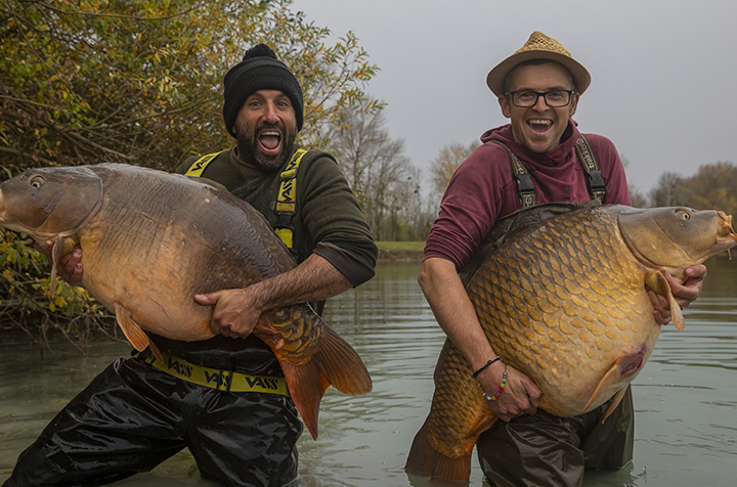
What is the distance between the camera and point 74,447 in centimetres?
266

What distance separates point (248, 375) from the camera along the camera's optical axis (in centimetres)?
281

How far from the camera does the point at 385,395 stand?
467 centimetres

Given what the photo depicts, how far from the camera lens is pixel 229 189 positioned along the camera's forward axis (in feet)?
10.3

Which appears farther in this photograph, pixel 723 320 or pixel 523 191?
pixel 723 320

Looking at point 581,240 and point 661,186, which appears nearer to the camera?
point 581,240

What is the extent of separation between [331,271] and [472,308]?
0.63m

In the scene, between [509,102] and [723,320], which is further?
[723,320]

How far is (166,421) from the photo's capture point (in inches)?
109

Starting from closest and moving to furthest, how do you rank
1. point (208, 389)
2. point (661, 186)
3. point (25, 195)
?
point (25, 195)
point (208, 389)
point (661, 186)

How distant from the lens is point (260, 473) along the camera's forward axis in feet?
8.85

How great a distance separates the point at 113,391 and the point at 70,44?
14.5 ft

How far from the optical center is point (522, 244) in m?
2.61

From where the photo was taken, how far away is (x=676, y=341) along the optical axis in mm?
7092

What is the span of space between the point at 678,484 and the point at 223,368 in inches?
84.7

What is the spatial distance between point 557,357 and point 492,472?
64cm

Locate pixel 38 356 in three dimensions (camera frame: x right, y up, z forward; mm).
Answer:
(-3369, -1154, 6210)

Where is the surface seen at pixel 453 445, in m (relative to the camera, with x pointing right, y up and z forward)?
(0.38, -0.89, 2.69)

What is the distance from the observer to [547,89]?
2911 mm

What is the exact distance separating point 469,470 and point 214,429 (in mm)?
1150

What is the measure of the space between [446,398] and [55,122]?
4.34m

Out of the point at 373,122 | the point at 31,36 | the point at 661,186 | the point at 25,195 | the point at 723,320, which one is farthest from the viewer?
the point at 661,186

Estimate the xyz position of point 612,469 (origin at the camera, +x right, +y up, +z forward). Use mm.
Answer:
(1200, -1109, 3025)
